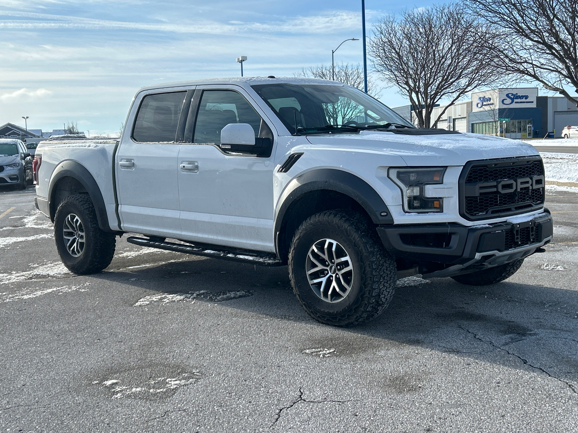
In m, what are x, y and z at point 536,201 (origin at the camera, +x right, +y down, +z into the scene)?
(1.99, -0.12, 4.77)

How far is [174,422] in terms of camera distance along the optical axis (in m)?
3.10

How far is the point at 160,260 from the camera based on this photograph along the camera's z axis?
25.1 ft

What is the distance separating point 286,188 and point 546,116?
82.2m

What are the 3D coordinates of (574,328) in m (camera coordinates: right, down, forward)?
(2.13, 0.84, 4.44)

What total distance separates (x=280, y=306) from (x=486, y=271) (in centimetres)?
201

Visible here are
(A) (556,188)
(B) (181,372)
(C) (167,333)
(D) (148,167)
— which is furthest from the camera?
(A) (556,188)

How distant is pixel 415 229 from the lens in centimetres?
414

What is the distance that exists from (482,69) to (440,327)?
21.2m

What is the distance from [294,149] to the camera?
4770 millimetres

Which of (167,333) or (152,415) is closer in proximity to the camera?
(152,415)

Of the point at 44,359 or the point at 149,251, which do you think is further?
the point at 149,251

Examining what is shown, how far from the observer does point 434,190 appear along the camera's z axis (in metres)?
4.11

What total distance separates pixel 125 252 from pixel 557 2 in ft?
52.1

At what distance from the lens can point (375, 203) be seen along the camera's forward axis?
421 cm

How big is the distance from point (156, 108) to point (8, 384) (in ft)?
10.8

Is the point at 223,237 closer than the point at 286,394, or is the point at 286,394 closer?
the point at 286,394

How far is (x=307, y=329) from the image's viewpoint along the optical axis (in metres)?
4.60

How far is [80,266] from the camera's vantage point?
6719mm

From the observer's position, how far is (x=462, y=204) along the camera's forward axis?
4.11 meters

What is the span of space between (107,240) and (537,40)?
17.0 metres

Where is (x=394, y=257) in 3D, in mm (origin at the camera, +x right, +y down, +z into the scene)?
(784, 303, 4426)

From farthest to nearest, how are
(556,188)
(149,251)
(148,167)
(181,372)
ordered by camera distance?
(556,188), (149,251), (148,167), (181,372)
